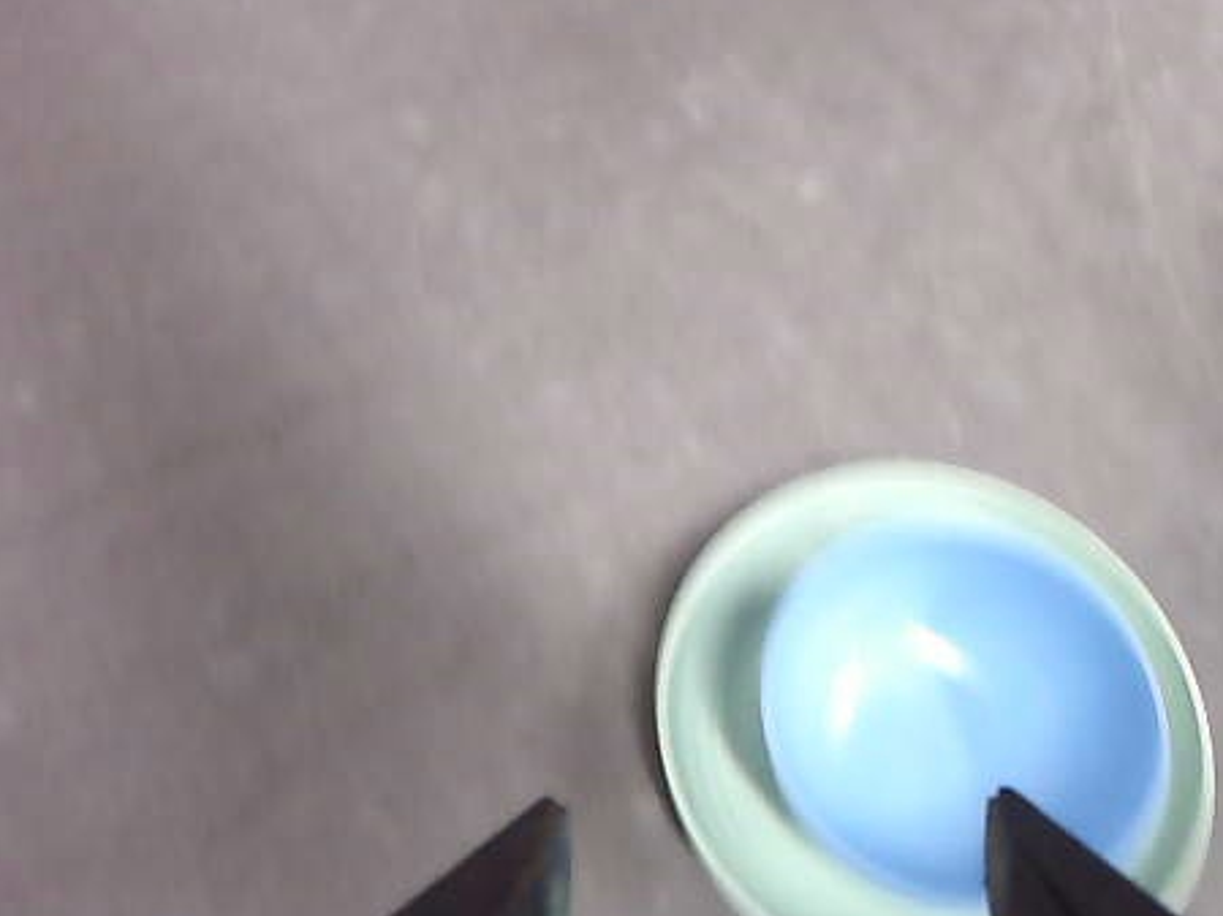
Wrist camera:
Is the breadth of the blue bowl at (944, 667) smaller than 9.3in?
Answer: Yes
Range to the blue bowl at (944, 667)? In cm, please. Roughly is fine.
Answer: 47
